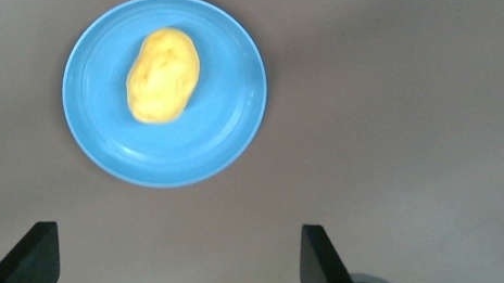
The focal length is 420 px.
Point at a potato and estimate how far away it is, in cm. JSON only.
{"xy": [162, 75], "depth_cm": 38.2}
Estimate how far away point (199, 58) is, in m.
0.426
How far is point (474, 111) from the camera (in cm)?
49.9
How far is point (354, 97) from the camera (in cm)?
47.1
